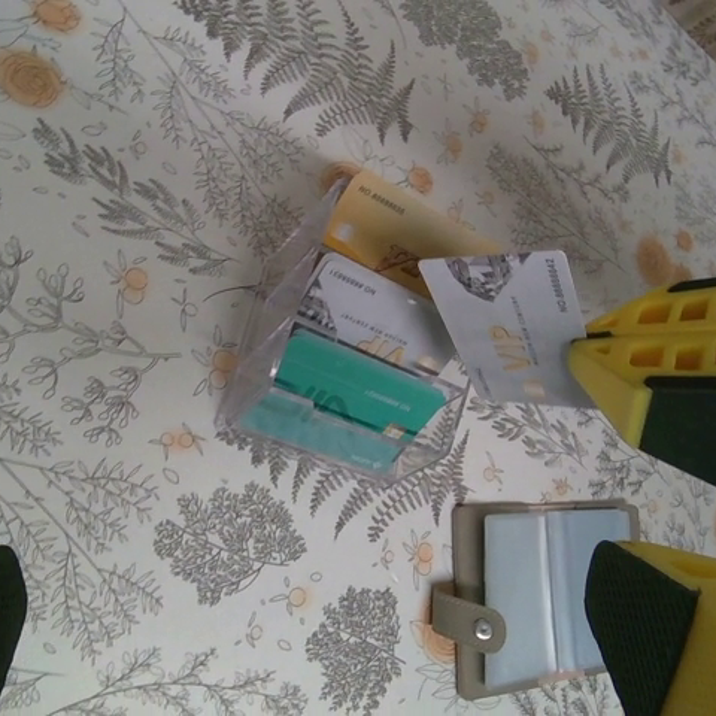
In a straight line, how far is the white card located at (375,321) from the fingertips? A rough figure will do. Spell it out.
One hundred ninety-three millimetres
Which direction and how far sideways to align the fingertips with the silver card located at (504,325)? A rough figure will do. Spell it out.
Right eighty millimetres
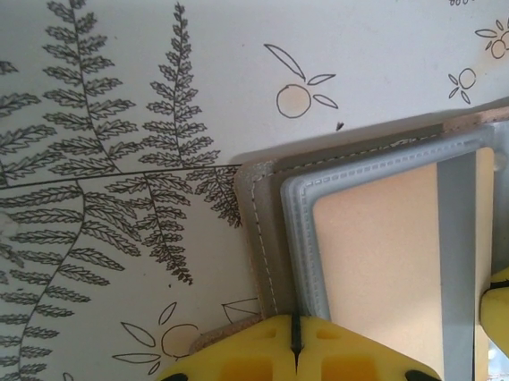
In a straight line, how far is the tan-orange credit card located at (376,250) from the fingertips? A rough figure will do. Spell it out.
Thirty-one millimetres
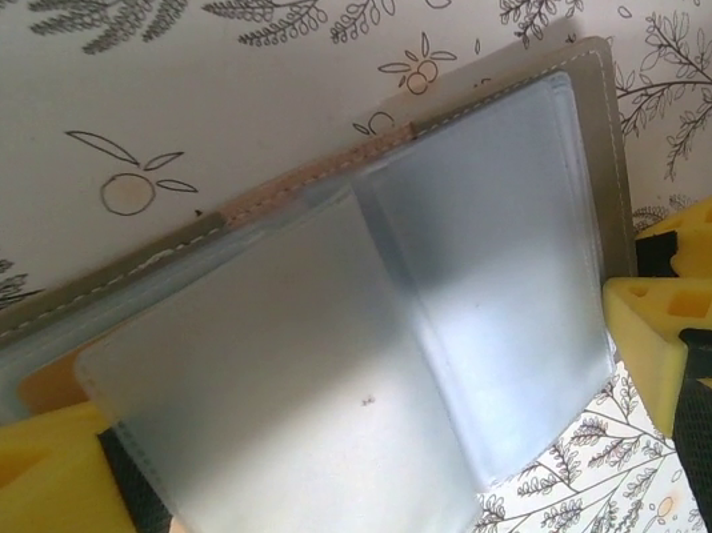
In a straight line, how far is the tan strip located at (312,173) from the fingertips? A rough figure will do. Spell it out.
Fifty-three millimetres
